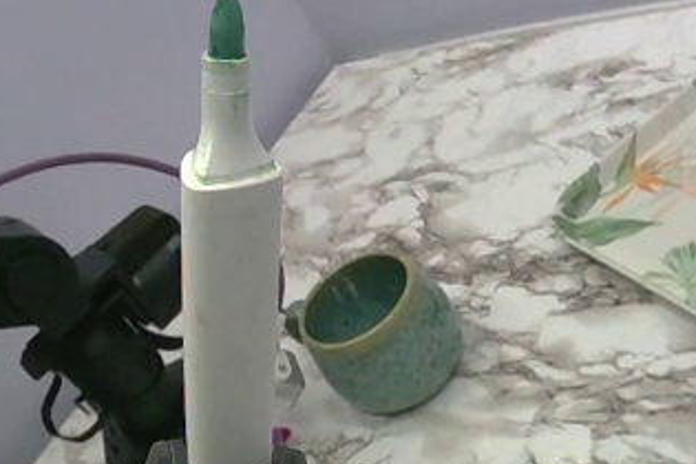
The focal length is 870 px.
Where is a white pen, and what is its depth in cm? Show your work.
Position in the image: (228, 264)
Edges: (184, 328), (277, 328)
Size in pixels = 277 − 184 = 93 px
Physical size ≈ 1.2 cm
Distance from the camera = focal length × physical size ÷ size in pixels = 870 × 1.2 ÷ 93 = 11.2 cm
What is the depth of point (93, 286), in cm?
55.8
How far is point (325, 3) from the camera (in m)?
1.044
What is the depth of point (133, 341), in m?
0.586
